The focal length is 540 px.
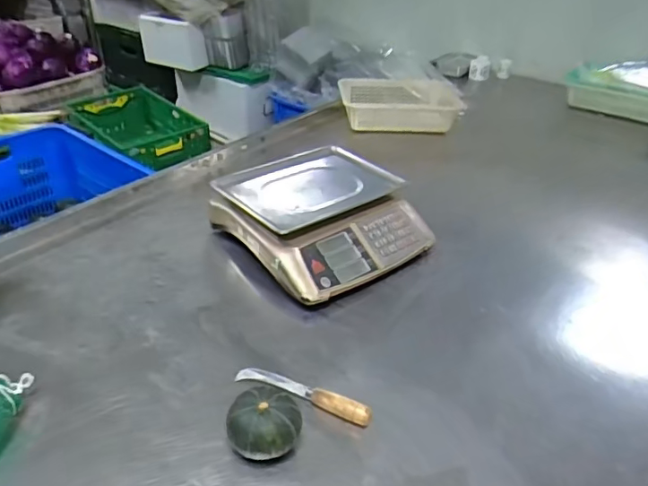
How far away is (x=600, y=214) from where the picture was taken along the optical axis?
1199mm

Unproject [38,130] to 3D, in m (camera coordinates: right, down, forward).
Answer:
(-0.831, -0.327, 1.557)

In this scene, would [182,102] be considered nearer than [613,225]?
No

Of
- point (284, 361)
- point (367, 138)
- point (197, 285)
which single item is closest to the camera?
point (284, 361)

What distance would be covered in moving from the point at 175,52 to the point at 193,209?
1.53m

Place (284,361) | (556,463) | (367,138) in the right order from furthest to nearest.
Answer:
(367,138), (284,361), (556,463)

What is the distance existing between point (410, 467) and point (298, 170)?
0.65m

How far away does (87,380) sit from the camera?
0.78 metres

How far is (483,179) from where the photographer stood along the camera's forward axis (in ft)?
4.93

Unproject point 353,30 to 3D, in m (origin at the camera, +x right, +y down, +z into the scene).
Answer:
(0.132, -0.954, 2.437)

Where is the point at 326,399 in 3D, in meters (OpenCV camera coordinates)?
(0.004, 0.217, 0.751)

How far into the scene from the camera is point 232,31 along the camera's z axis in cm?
230.5

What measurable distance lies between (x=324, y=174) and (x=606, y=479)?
0.71 meters

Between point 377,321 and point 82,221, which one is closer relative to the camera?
point 377,321

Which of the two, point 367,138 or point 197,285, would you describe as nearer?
point 197,285

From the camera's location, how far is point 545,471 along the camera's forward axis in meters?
0.70

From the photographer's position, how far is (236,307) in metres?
0.93

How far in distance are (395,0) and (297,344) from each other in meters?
1.90

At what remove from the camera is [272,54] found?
2.31 meters

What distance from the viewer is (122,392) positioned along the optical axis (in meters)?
0.77

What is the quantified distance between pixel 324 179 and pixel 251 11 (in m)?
1.48

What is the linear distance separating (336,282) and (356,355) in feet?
0.47

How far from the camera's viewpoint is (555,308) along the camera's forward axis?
92.7cm
